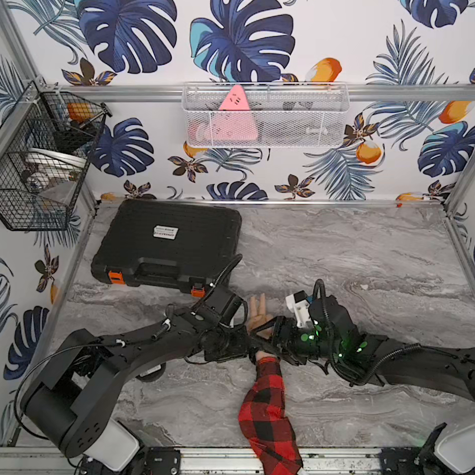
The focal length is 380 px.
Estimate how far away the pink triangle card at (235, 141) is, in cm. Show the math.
True span ≈ 10.0 cm
Edges: (215, 141), (255, 141)
Span in pixels = 255 − 215 = 40 px
Depth = focal length × true span / span in pixels = 380 × 10.0 / 40 = 95.0 cm
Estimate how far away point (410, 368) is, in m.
0.566
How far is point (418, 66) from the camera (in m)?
0.919
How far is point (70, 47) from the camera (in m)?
0.883
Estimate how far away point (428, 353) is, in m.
0.560
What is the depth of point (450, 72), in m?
0.931
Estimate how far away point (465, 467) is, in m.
0.609
